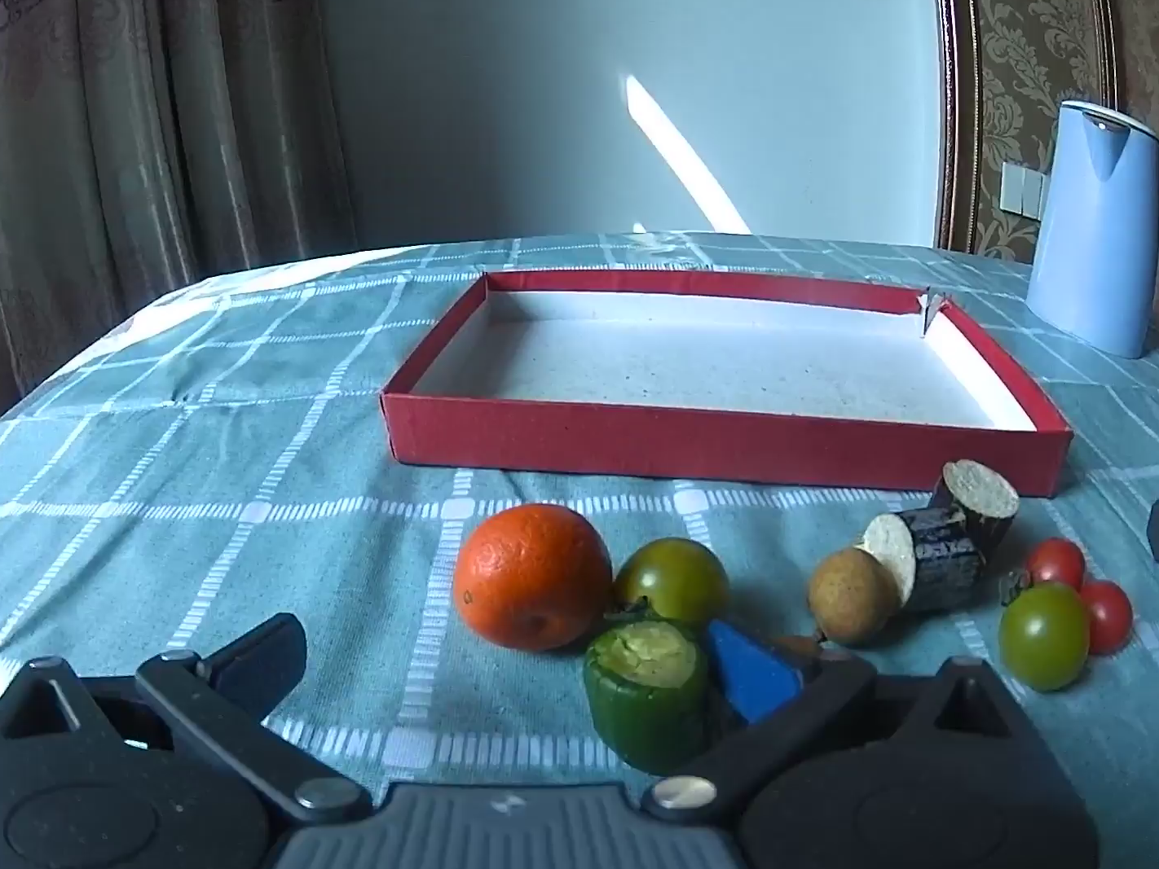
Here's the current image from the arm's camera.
Tap the green tomato seen at 676,575 on its left side, camera view. Does the green tomato seen at 676,575 end up closer or farther, relative to the small brown fruit seen at 852,597? closer
Copying the photo's arrangement of the small brown fruit seen at 852,597 and the orange seen at 531,579 onto a shelf, which side would the small brown fruit seen at 852,597 occupy, left or right? right
